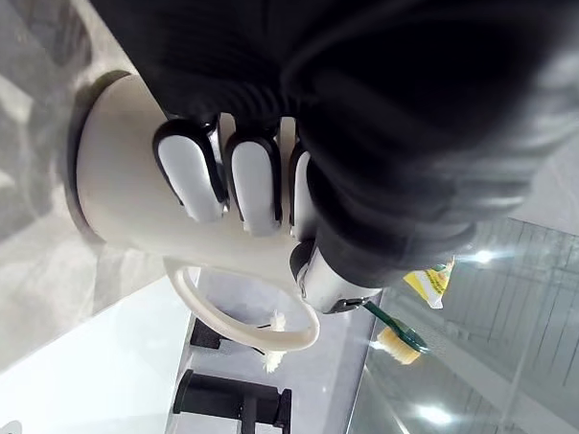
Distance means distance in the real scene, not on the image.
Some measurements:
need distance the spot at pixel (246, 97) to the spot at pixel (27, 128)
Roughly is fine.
Around 12 centimeters
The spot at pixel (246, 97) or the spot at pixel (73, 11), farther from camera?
The spot at pixel (73, 11)
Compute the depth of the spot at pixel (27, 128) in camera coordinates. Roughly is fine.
Around 14 centimeters
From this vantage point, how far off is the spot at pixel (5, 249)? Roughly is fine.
Around 15 centimeters
